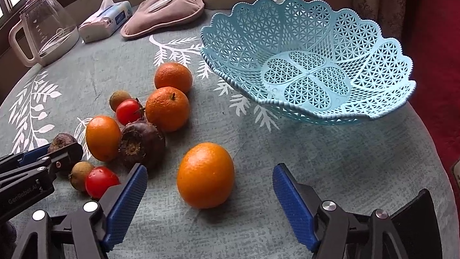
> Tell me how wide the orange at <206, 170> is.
Around 35 millimeters across.
